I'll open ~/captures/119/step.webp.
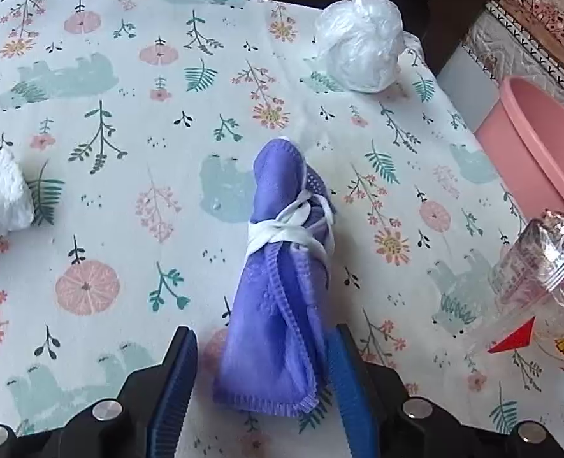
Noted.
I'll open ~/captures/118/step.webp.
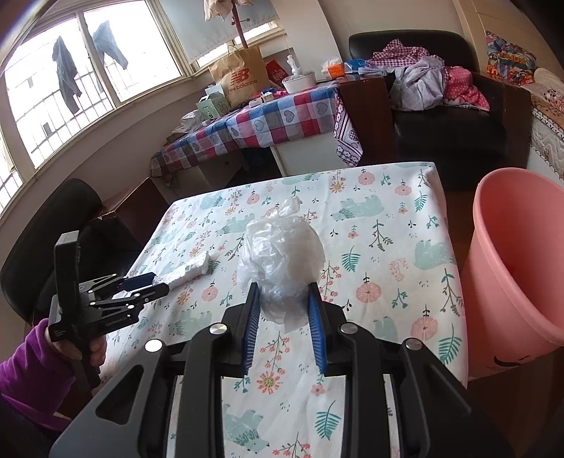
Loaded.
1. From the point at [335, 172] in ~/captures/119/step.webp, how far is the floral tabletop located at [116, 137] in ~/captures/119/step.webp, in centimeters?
11.0 cm.
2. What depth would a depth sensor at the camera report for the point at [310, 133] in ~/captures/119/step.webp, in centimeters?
21.2 cm.
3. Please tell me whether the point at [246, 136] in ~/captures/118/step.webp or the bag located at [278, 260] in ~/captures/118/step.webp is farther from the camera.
The point at [246, 136] in ~/captures/118/step.webp.
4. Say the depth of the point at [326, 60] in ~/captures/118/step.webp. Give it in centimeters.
102.8 cm.
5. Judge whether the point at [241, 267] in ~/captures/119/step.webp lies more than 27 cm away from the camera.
No.
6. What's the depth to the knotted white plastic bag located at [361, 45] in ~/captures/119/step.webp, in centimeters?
22.2 cm.
